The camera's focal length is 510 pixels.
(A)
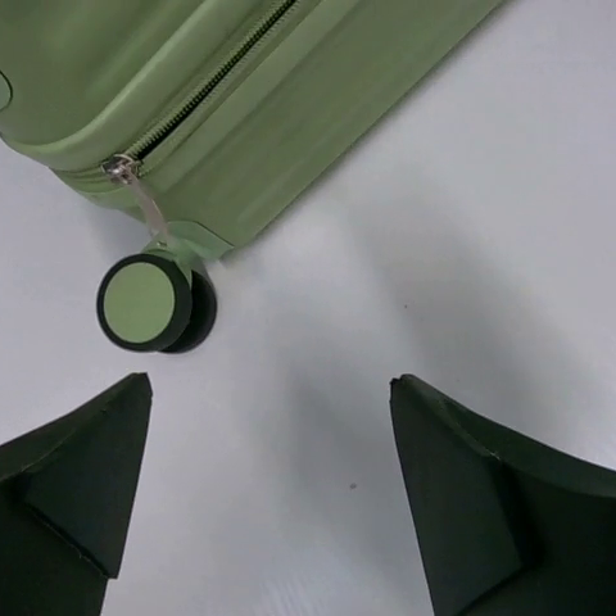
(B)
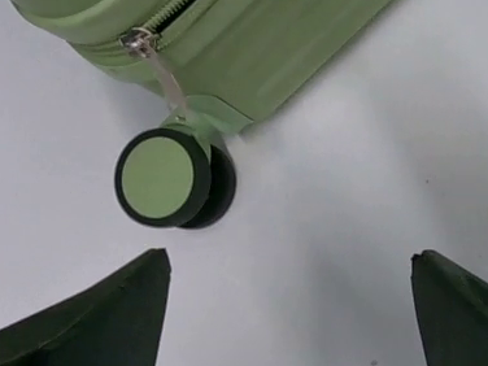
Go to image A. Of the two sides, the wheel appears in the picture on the left.
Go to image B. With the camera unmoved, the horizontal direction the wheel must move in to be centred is right.
